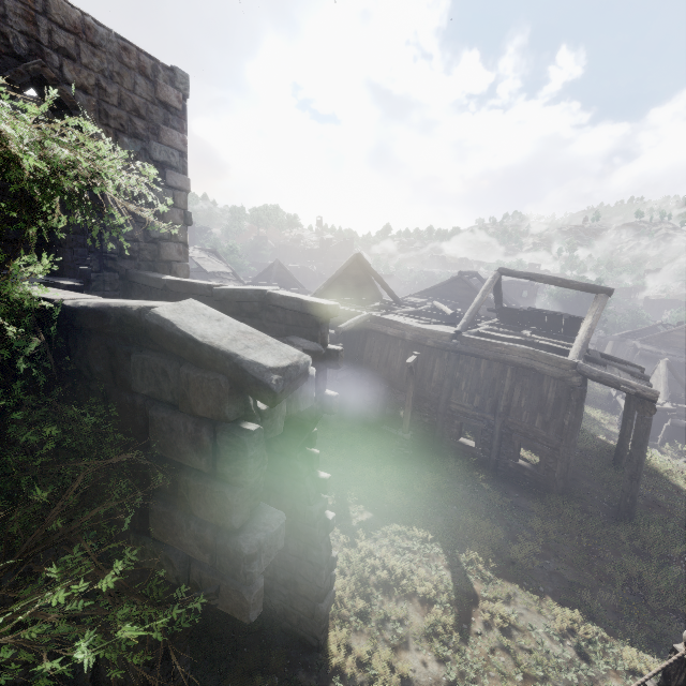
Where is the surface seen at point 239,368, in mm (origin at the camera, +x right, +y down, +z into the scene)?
(-703, 171, 2330)

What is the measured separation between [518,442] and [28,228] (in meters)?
15.6

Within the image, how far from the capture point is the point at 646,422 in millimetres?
11578

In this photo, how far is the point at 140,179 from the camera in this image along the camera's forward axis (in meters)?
3.80

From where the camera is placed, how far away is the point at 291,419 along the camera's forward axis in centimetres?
625

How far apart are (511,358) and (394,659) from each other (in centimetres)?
1066

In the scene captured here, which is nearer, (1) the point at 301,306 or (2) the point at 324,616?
(1) the point at 301,306

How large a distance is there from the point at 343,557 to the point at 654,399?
37.0ft

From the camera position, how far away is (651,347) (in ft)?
134

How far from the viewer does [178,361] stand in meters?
2.62

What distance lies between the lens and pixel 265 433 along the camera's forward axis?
293cm

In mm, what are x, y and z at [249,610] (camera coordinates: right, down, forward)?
(-741, 2112, 2709)

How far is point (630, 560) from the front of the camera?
33.4ft

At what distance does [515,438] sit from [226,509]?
46.3ft

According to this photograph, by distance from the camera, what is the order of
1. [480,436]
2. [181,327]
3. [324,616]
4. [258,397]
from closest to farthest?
[258,397] < [181,327] < [324,616] < [480,436]

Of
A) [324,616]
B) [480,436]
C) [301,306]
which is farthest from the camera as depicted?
[480,436]

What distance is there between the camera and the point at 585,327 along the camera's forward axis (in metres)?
14.1

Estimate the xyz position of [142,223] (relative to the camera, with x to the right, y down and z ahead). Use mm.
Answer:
(-4433, -2636, 7566)

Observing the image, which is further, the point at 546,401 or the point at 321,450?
the point at 321,450

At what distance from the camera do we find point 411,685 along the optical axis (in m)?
6.79

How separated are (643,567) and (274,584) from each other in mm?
10083

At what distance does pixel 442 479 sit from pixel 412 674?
748 centimetres
